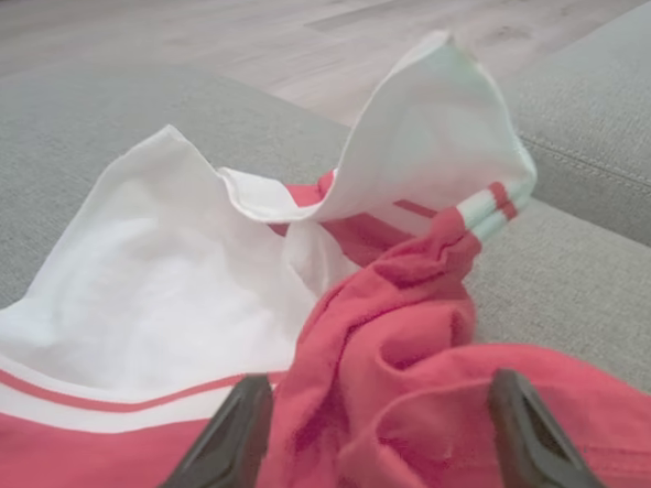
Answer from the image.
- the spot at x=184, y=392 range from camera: 15.7 cm
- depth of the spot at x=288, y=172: 30.7 cm
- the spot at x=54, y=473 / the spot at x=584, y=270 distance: 22.4 cm
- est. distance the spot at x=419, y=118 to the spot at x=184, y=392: 10.0 cm
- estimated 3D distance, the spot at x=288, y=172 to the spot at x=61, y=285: 14.6 cm
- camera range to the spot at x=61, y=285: 18.8 cm
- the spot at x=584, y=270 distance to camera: 24.5 cm
